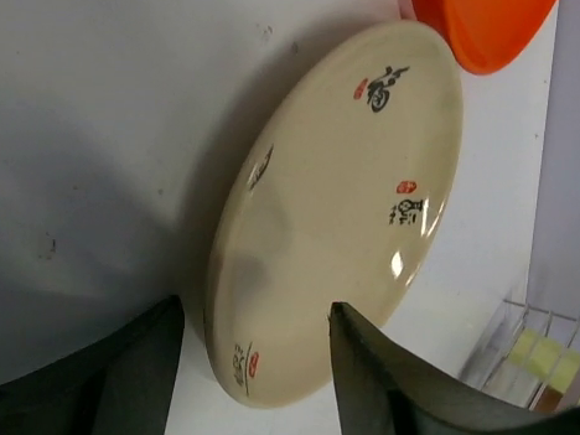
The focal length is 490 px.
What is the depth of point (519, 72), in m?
0.293
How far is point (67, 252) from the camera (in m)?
0.116
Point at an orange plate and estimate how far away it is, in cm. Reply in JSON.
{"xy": [487, 0], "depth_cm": 20.6}
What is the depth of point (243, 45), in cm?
13.0
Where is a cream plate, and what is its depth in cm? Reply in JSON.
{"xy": [341, 190], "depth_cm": 19.0}
